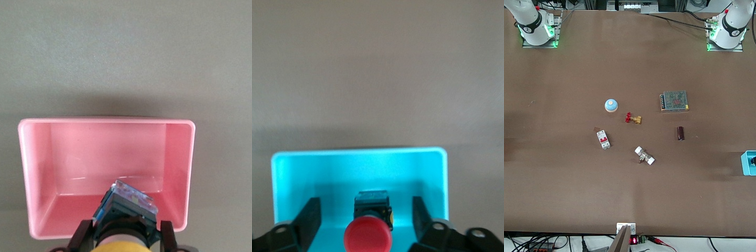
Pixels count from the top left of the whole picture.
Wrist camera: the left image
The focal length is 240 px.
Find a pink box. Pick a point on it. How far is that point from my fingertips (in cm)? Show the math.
Where the fingertips would meet: at (127, 235), depth ≈ 16.4 cm
Pink box: at (107, 171), depth ≈ 28.0 cm
Ahead = object depth − fingertip depth = 28.0 − 16.4 = 11.6 cm
Right of the fingertips ≈ -3.2 cm
Down from the fingertips ≈ -3.2 cm
Total distance = √(ahead² + right² + down²) = √(11.6² + (-3.2)² + (-3.2)²) = 12.5 cm
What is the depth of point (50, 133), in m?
0.259
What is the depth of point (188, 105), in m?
0.276
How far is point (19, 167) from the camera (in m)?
0.265
